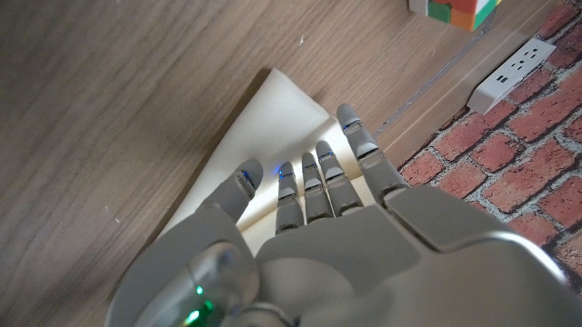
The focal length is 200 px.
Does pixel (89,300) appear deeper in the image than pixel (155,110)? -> yes
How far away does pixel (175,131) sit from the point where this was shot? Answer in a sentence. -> Pixel (175,131) lies at roughly 0.141 m from the camera.
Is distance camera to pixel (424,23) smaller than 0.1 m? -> no
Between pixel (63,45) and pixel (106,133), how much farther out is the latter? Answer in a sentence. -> Along the optical axis, pixel (106,133) is offset behind pixel (63,45) by 0.032 m.
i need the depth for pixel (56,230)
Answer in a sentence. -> Pixel (56,230) appears at a camera distance of 0.141 m.
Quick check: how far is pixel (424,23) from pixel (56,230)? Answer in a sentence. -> The actual distance between pixel (424,23) and pixel (56,230) is close to 0.356 m.
